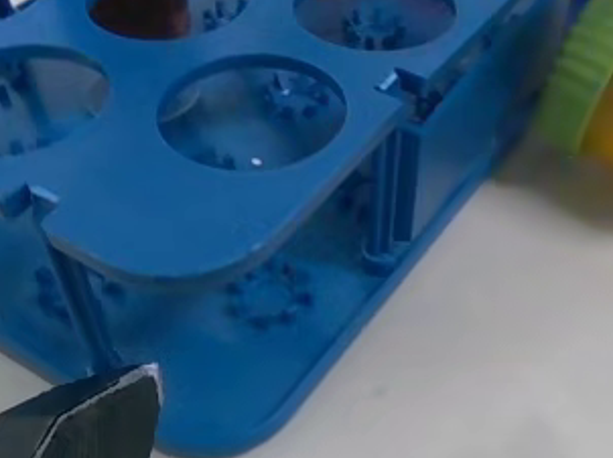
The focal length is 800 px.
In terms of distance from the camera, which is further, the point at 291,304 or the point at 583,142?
the point at 583,142

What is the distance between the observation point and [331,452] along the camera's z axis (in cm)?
13.3

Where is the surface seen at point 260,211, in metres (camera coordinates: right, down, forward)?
(-0.006, -0.002, 0.110)

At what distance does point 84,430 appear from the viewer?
79 millimetres

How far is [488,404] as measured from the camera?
13.9 cm

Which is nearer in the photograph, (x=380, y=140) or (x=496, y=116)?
(x=380, y=140)

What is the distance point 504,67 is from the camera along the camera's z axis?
16.4 cm

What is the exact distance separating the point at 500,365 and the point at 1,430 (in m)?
0.10

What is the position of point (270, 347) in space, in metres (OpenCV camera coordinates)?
(-0.006, 0.022, 0.147)

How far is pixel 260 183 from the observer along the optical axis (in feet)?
0.38

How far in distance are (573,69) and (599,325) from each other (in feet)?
0.19

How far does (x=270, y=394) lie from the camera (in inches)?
5.49

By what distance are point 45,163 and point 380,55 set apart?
5.5cm

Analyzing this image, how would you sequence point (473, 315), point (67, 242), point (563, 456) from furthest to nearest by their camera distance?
point (473, 315), point (563, 456), point (67, 242)

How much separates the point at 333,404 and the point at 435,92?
5.8 centimetres

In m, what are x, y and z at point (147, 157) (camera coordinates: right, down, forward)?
(-0.023, -0.010, 0.118)

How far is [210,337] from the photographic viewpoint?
0.15 m

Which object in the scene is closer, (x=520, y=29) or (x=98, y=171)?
(x=98, y=171)

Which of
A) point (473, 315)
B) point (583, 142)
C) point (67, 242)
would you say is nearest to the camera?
point (67, 242)

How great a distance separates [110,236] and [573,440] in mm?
84

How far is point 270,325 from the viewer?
5.91 inches

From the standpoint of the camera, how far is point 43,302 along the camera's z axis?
0.15m

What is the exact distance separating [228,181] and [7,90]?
2.68 inches
